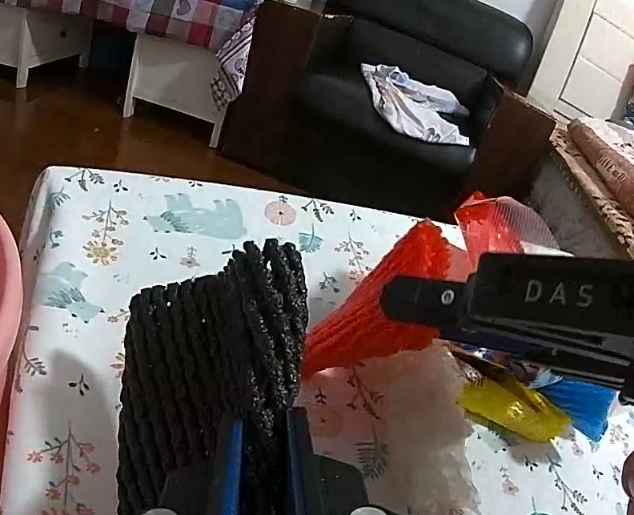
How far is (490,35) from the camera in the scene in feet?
5.353

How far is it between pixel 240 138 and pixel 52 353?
4.503 feet

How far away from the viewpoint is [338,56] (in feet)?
5.218

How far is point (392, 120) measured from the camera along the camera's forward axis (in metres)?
1.307

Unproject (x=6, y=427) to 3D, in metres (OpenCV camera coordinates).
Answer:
(-0.128, 0.069, 0.166)

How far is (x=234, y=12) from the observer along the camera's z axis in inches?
52.13

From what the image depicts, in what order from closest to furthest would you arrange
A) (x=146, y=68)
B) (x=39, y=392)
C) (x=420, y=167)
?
(x=39, y=392), (x=420, y=167), (x=146, y=68)

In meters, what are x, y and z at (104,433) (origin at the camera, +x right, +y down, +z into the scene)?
(-0.086, 0.071, 0.178)

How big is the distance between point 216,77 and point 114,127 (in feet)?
1.328

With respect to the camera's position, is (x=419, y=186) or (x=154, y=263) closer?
(x=154, y=263)

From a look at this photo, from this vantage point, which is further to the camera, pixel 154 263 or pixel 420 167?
pixel 420 167

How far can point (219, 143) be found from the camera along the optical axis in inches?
60.72

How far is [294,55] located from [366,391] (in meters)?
1.243

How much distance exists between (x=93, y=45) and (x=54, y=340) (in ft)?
7.070

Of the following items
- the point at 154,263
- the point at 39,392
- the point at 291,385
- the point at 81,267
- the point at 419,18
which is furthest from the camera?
the point at 419,18

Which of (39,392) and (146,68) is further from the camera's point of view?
(146,68)

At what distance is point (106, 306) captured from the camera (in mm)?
232

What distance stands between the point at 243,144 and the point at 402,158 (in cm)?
49.6

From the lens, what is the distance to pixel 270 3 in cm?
125.9

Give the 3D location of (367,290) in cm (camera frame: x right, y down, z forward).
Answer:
(2.3, 1.5, 22.5)

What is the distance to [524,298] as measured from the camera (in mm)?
118

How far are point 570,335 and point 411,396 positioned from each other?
0.479 ft

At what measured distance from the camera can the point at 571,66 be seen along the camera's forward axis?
1.621 m
